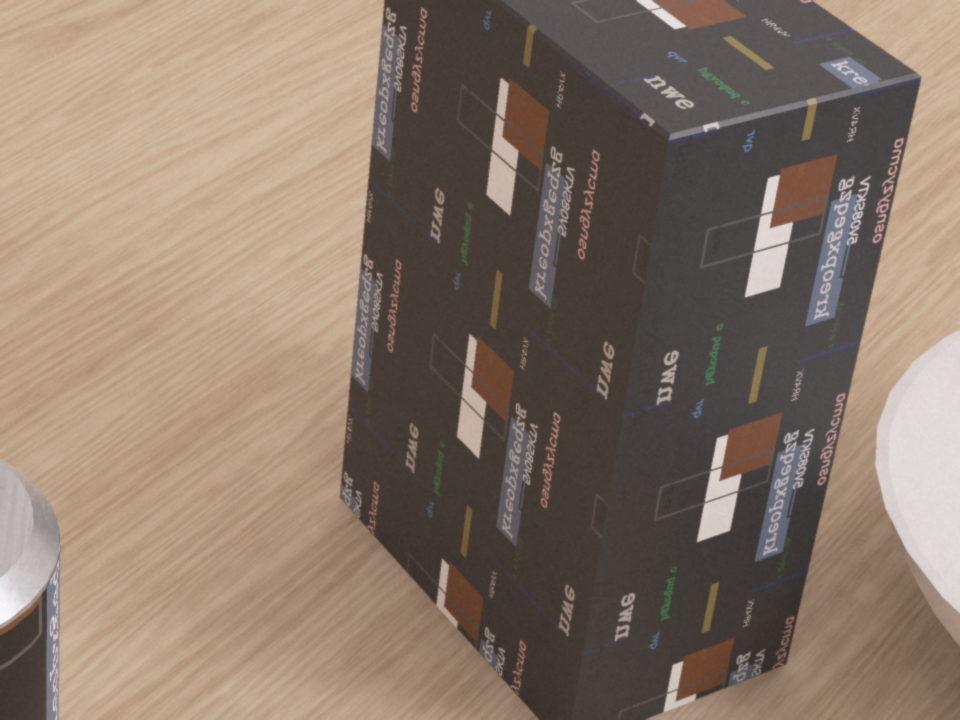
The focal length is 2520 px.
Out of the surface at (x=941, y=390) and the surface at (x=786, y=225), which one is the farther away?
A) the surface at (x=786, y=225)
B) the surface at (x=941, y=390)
B
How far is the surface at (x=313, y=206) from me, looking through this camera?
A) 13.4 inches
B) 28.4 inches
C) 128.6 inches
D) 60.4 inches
B
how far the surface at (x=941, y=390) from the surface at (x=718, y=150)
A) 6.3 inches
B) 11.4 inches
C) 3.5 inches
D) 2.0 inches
A
